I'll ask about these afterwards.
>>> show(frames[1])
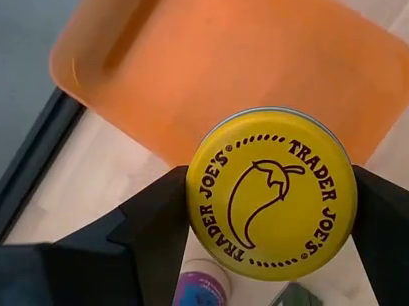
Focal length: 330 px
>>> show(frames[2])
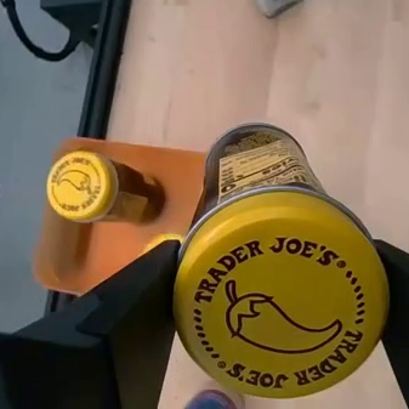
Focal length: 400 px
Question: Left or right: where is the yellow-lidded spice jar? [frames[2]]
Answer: left

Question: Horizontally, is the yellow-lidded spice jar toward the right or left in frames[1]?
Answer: right

